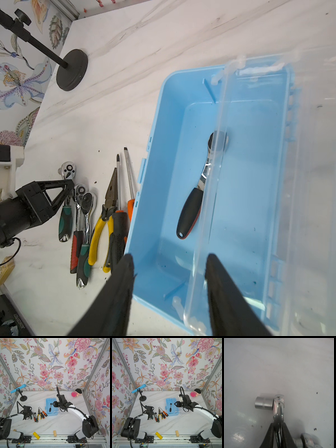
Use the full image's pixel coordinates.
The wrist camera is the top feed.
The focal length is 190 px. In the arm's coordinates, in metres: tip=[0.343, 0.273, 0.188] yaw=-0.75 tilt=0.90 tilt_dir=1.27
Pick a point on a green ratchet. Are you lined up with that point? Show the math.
Green ratchet: pixel (65, 221)
Where the gripper would land, going straight down: (230, 241)
Gap right in the image ≈ -0.320 m
Gap up in the image ≈ 0.026 m
Image right, in the arm's axes = (cos(yaw), sin(yaw)) = (cos(-0.75), sin(-0.75)) = (0.732, -0.682)
Image up, in the arm's axes = (-sin(yaw), cos(yaw)) = (0.682, 0.732)
Move = gap right × image right + gap up × image up = -0.320 × (0.732, -0.682) + 0.026 × (0.682, 0.732) = (-0.217, 0.237) m
Target = tip + move = (0.343, 0.273) + (-0.217, 0.237) = (0.126, 0.510) m
Distance to move = √((-0.217)² + 0.237²) = 0.321 m
Lined up (within 0.02 m)? 0.321 ≥ 0.02, so no
